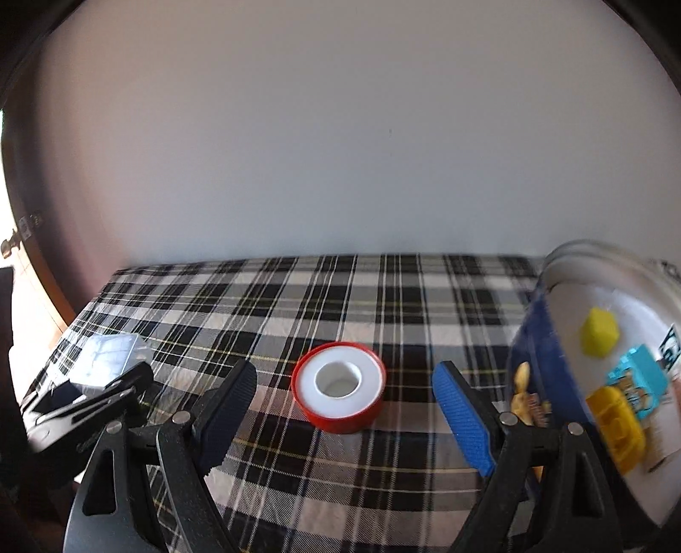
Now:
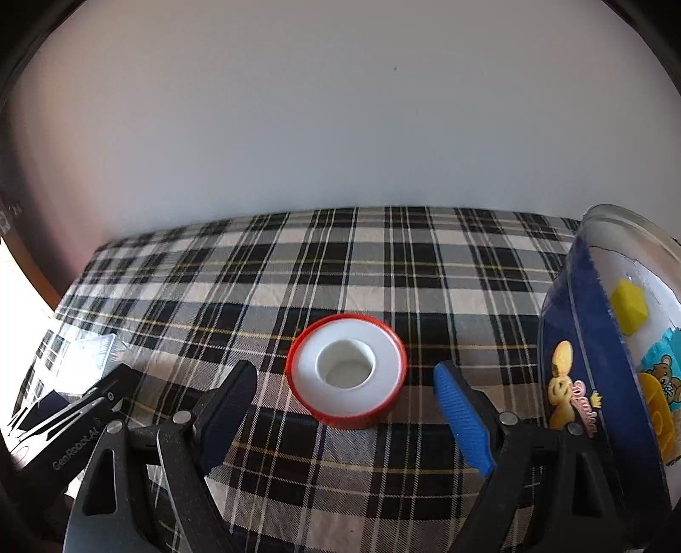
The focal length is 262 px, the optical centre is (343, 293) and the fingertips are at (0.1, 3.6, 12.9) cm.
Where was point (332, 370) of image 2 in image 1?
[328, 386]
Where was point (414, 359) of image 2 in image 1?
[396, 381]
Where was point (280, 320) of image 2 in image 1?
[287, 348]
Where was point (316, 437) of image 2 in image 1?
[312, 439]
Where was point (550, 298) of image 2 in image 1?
[520, 330]
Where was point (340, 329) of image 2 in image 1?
[336, 353]
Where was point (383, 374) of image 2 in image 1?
[367, 386]
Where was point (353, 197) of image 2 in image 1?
[354, 246]
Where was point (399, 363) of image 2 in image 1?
[380, 379]
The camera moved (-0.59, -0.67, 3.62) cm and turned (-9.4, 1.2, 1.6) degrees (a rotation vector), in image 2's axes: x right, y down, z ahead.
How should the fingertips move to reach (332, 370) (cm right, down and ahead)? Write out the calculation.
Match in image 1: (328, 386)
Lens distortion: small
Without the rotation = (328, 386) rotated by (9.4, -1.2, -1.6) degrees = (325, 340)
Disparity in y = 340 - 370 = -30 px
Pixels from centre = 340 - 293 = 47 px
Depth = (focal length * move down - pixels from centre * move ahead) / disparity = (262 * (-0.67) - 47 * 3.62) / (-30) = (-175.54 - 170.14) / (-30) = -345.68 / (-30) = 11.5 cm
Right of the camera = (x - centre x) * depth / focal length = (332 - 343) * 11.5 / 262 = -0.5 cm
Down from the camera = (y - centre y) * depth / focal length = (370 - 293) * 11.5 / 262 = 3.4 cm
Offset = (right, down, depth) - fingertips = (-0.5, 3.4, 11.5) - (0.1, 3.6, 12.9) = (-0.6, -0.2, -1.4) cm
Between the fingers? yes
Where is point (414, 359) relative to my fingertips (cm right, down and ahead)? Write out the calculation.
Match in image 1: (396, 381)
Lens distortion: small
Without the rotation = (396, 381) rotated by (9.4, -1.2, -1.6) degrees = (390, 334)
Disparity in y = 334 - 359 = -25 px
Pixels from centre = 334 - 293 = 41 px
Depth = (focal length * move down - pixels from centre * move ahead) / disparity = (262 * (-0.67) - 41 * 3.62) / (-25) = (-175.54 - 148.42) / (-25) = -323.96 / (-25) = 13.0 cm
Right of the camera ~ 3.7 cm
Down from the camera ~ 3.5 cm
Offset = (right, down, depth) - fingertips = (3.7, 3.5, 13.0) - (0.1, 3.6, 12.9) = (3.6, -0.1, 0.1) cm
Between the fingers? maybe
